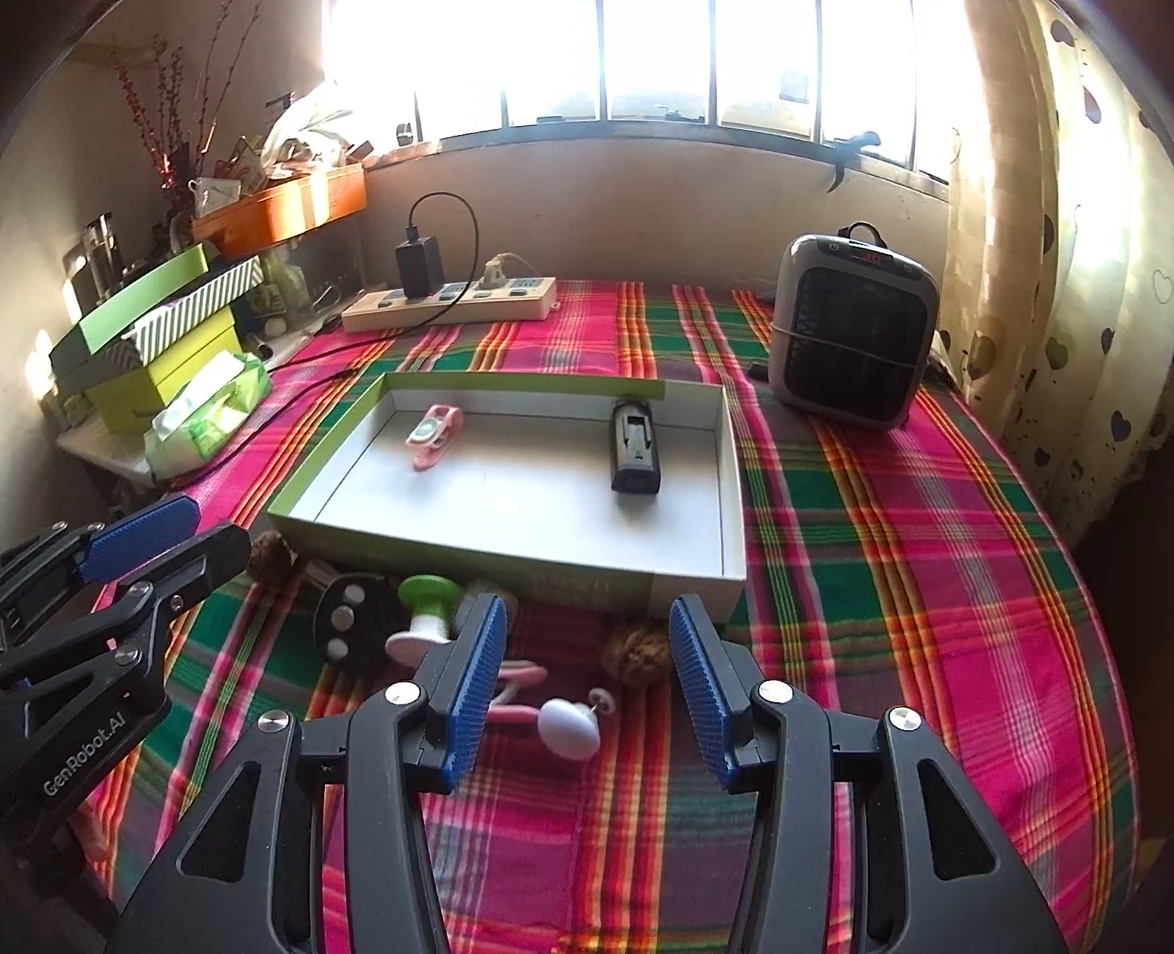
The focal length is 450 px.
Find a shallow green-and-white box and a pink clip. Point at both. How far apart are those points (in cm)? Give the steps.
Shallow green-and-white box: at (519, 508), depth ≈ 24.4 cm
Pink clip: at (434, 435), depth ≈ 26.3 cm
Offset in the image plane ≈ 7.1 cm
Depth offset = 26.3 - 24.4 = 1.9 cm
Total distance = √(offset in the image plane² + depth offset²) = √(7.1² + 1.9²) = 7.3 cm
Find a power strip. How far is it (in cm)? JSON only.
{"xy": [523, 299], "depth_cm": 42.5}
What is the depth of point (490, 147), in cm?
47.0
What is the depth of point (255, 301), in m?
0.493
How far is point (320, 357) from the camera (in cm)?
42.4
